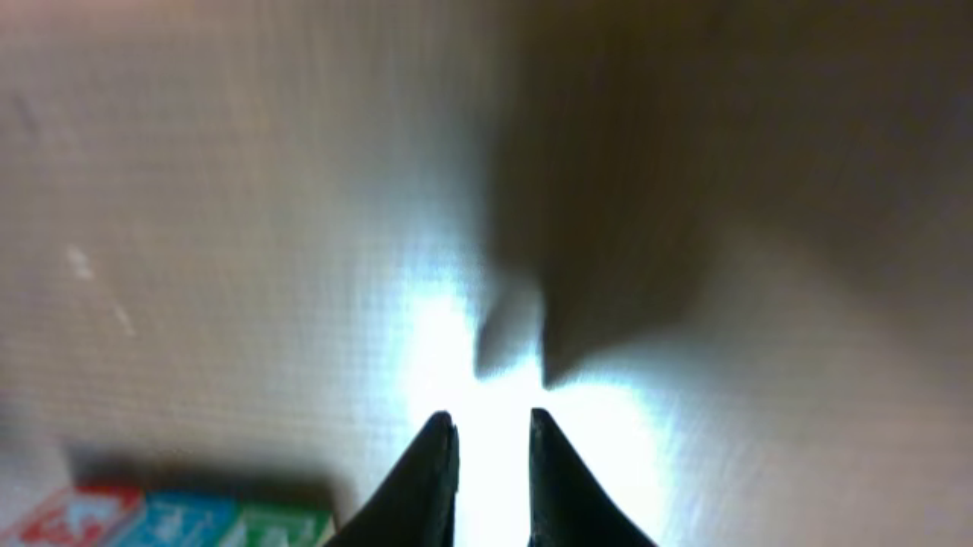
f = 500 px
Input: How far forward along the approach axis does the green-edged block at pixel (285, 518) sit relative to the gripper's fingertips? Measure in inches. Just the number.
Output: 0.8
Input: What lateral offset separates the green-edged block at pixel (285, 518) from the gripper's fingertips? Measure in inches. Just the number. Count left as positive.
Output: +2.1
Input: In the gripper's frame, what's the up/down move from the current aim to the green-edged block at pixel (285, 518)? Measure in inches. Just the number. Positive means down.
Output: +1.8
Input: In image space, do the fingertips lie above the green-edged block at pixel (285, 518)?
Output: yes
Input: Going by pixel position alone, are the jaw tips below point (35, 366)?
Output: yes
